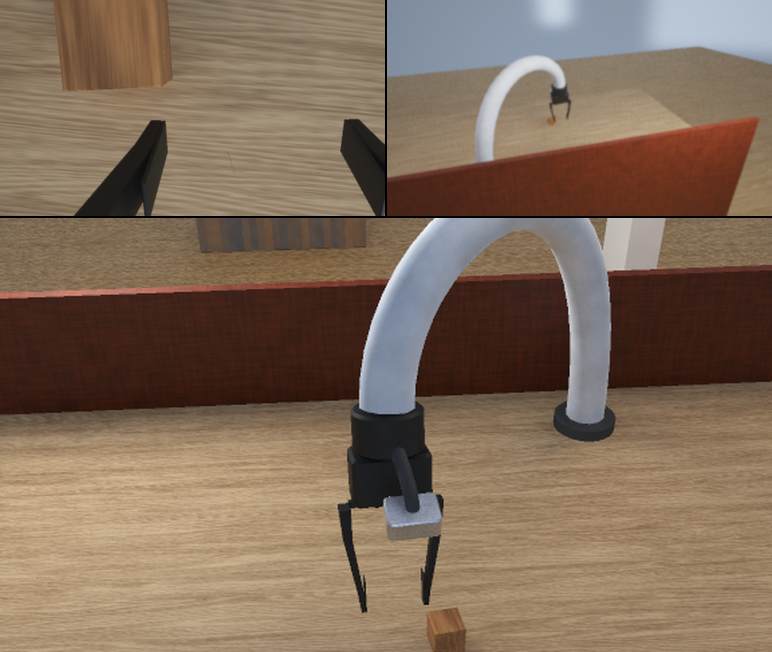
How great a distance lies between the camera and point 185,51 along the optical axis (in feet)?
0.536

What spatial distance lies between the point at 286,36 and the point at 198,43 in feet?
0.120

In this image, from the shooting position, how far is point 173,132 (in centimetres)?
16.9

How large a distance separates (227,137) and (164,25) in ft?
0.179

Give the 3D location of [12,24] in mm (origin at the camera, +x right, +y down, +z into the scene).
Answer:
(-74, -35, 167)

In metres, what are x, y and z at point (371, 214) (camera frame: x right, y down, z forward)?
(0.080, 0.047, 0.169)

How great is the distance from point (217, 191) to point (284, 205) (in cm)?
3.0

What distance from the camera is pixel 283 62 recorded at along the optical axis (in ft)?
0.529

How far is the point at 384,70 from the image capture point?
0.159 meters

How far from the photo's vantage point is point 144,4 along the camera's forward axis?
129 millimetres

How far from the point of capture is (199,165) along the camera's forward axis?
0.560ft

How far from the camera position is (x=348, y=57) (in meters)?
0.159

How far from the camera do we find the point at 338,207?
17.0 cm

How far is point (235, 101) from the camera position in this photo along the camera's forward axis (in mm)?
165

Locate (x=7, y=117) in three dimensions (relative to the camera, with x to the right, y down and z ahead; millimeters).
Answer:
(-79, 4, 173)

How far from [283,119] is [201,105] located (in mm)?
36
